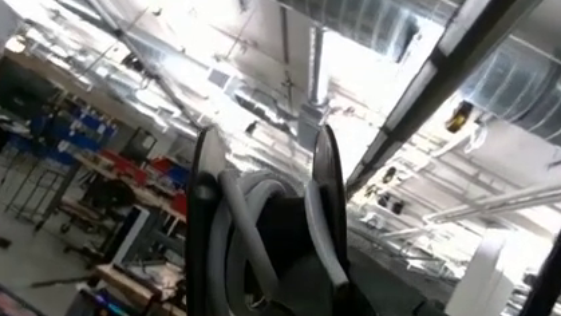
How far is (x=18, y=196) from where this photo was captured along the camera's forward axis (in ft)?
16.095

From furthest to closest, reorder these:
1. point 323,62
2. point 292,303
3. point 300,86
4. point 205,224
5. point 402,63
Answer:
point 300,86 > point 323,62 > point 402,63 > point 205,224 > point 292,303

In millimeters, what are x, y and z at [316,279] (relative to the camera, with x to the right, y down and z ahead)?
(7, 24, 84)

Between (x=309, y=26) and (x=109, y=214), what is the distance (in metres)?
3.046

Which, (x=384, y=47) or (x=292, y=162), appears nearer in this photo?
(x=384, y=47)

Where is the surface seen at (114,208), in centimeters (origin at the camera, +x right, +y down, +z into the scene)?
(-185.1, 56.7, 487.2)

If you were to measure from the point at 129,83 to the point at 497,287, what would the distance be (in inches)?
190.46

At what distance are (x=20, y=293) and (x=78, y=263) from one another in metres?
1.362

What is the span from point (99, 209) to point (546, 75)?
14.609 feet

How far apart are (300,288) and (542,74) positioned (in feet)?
8.800

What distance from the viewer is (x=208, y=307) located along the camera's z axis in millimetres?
111

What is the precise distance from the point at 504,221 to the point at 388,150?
2316 millimetres

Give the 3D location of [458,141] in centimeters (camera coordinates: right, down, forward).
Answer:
(152.0, -14.0, 366.4)

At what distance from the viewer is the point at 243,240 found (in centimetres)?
11.0

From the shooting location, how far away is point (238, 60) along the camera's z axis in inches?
197.00

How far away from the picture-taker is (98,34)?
529.5 centimetres

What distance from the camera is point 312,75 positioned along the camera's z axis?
3.980m

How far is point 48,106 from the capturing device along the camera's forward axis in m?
4.121

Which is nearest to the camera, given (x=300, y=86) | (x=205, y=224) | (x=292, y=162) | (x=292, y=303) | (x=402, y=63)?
(x=292, y=303)

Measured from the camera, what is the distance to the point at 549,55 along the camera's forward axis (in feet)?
7.646

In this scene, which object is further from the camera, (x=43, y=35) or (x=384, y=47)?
(x=43, y=35)

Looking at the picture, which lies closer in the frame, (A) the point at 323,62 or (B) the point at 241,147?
(A) the point at 323,62

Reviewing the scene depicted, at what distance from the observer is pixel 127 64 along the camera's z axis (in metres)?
5.384
